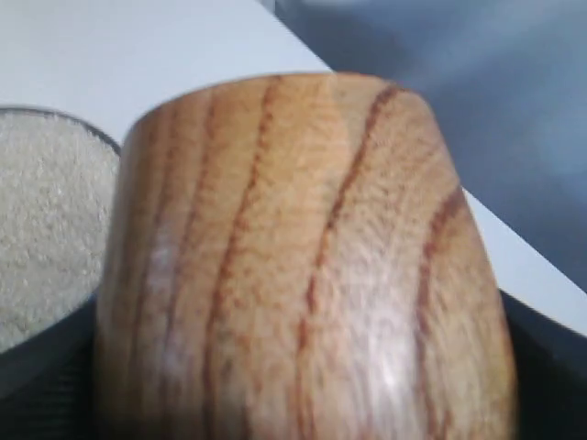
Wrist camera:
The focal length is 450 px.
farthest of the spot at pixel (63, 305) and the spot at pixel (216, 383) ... The spot at pixel (63, 305).
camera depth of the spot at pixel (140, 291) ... 0.071m.
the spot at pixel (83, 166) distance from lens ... 0.359m.
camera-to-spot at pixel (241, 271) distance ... 0.067m.
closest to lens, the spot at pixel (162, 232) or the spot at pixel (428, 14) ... The spot at pixel (162, 232).
